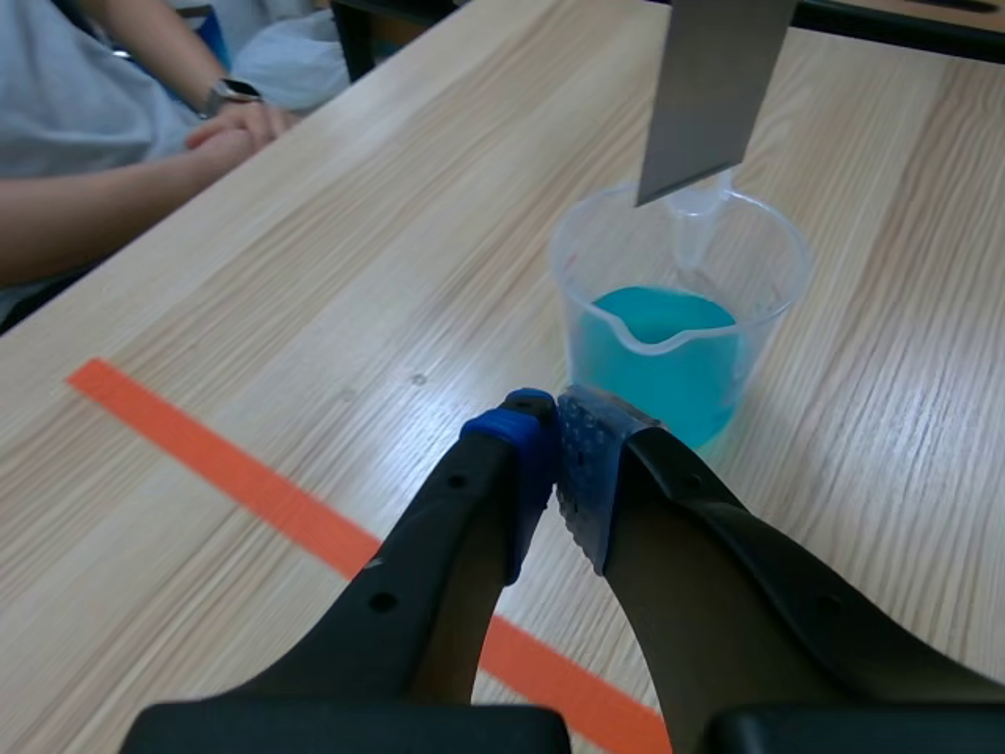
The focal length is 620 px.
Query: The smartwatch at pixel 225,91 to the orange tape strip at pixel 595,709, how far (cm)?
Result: Taking depth into account, the smartwatch at pixel 225,91 and the orange tape strip at pixel 595,709 are 75.2 centimeters apart.
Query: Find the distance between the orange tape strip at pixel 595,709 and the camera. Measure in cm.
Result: The distance between the lens and the orange tape strip at pixel 595,709 is 21.6 centimeters.
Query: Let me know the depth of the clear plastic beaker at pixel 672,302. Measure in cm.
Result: The distance between the lens and the clear plastic beaker at pixel 672,302 is 28.6 centimeters.
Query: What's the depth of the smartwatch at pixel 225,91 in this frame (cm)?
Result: In this image, the depth of the smartwatch at pixel 225,91 is roughly 70.0 centimeters.
